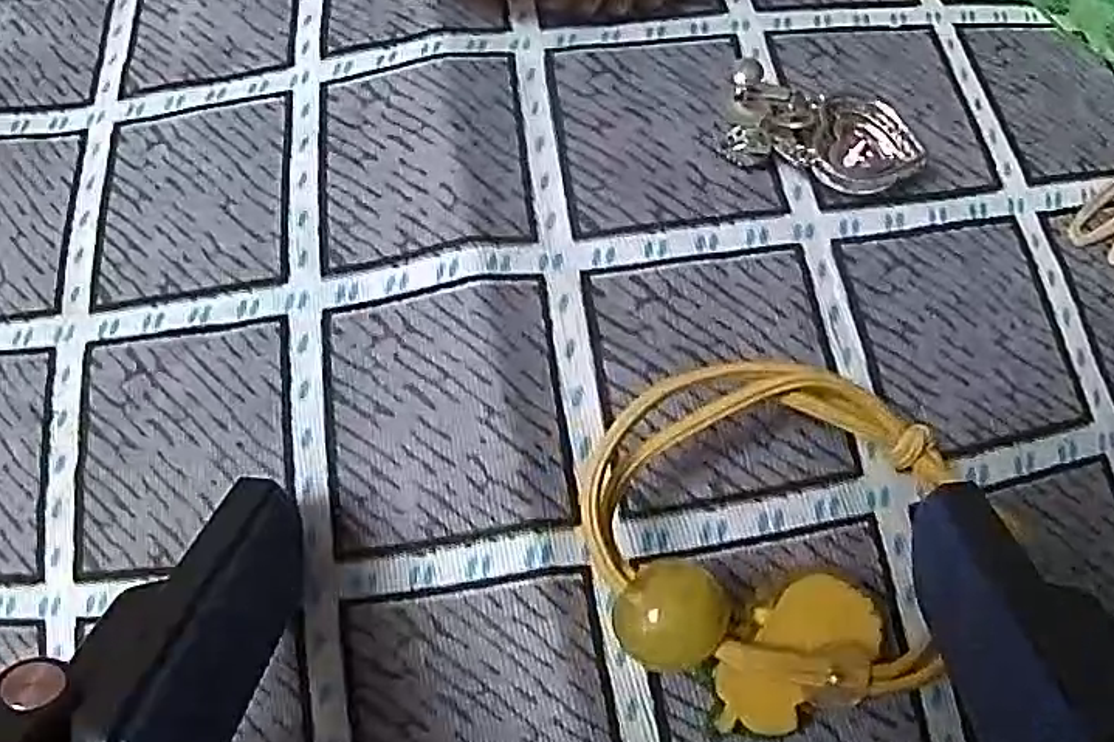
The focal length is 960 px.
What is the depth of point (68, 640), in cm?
10.8
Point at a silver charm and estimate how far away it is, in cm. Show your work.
Position in the image: (854, 147)
Opposite edges: (727, 105), (920, 168)
Span in the image = sqrt((920 - 727)**2 + (168 - 105)**2) = 203 px
True span ~ 3.3 cm
Depth = focal length * true span / span in the image = 960 * 3.3 / 203 = 15.6 cm
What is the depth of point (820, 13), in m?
0.171
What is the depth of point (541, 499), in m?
0.122
